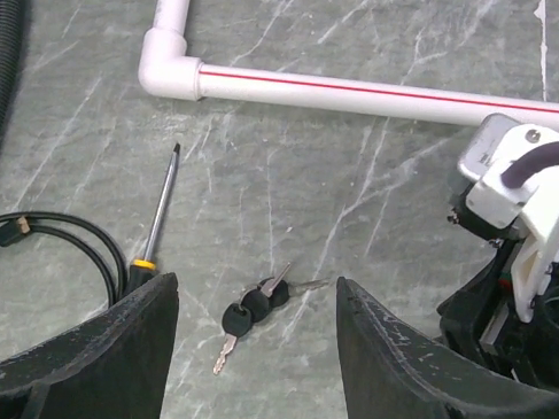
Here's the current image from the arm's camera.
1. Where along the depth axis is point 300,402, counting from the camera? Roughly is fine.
36 cm
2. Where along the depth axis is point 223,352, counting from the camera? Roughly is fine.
36 cm
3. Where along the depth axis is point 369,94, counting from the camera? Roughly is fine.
38 cm
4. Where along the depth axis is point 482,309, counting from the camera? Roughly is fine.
22 cm
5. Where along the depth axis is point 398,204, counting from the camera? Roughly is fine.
39 cm
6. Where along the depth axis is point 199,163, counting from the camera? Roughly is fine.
40 cm
